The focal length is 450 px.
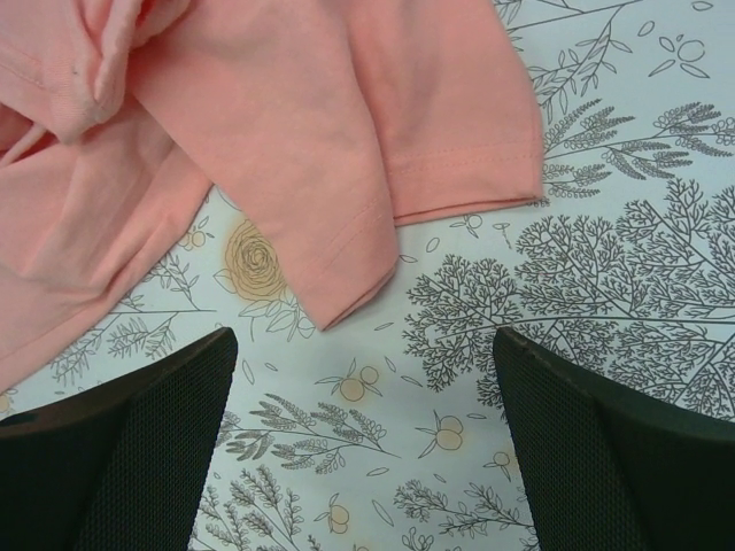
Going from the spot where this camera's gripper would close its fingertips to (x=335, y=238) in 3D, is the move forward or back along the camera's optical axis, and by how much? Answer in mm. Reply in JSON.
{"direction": "forward", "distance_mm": 44}

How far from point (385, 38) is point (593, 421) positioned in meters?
0.153

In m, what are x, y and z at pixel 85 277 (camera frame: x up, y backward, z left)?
(0.002, -0.235, 0.148)

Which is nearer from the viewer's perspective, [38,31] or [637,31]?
[637,31]

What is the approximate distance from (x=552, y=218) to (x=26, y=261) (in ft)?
0.851

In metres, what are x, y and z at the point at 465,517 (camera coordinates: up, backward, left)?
(-0.100, -0.190, -0.041)

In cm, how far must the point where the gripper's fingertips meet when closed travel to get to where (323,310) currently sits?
5.5

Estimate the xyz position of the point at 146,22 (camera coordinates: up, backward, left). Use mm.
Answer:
(103, -177, 88)

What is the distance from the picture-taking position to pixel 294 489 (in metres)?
0.216

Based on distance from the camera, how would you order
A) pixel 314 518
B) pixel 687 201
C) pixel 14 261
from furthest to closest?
pixel 14 261
pixel 314 518
pixel 687 201

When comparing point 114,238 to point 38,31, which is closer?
point 38,31

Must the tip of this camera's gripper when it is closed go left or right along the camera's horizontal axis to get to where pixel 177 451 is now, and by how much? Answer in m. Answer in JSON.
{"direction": "left", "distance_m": 0.043}

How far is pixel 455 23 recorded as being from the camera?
0.601 feet

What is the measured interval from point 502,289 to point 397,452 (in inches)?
3.34

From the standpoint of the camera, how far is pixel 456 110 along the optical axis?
186mm

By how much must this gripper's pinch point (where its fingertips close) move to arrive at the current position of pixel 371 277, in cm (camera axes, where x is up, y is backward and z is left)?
(2.0, -3.7, -0.3)

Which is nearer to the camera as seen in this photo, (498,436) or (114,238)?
(498,436)

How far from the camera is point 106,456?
76 millimetres

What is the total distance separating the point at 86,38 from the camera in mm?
178

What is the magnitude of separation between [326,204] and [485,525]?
0.492 ft

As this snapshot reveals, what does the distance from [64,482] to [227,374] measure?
7.4cm

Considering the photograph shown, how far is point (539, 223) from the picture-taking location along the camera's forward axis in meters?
0.179

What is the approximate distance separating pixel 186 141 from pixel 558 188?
0.534 feet

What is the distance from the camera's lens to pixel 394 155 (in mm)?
191

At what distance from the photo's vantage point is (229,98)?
196 mm

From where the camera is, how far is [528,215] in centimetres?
18.0

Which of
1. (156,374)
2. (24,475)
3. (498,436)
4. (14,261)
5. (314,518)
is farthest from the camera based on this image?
(14,261)
